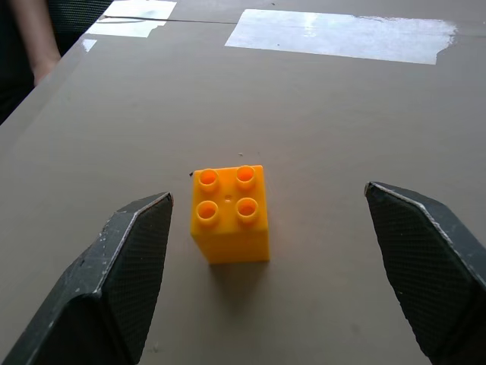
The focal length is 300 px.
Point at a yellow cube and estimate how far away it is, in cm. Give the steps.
Pixel: (229, 214)
Edge pixels: (191, 217), (266, 212)
Size in the image = sqrt((266 - 191)^2 + (217 - 212)^2) = 75 px
Real size: about 3.1 cm
Depth = focal length * real size / size in the image = 300 * 3.1 / 75 = 12.4 cm
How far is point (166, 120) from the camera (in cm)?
22.5
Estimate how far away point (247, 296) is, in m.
0.142
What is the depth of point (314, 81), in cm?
23.4
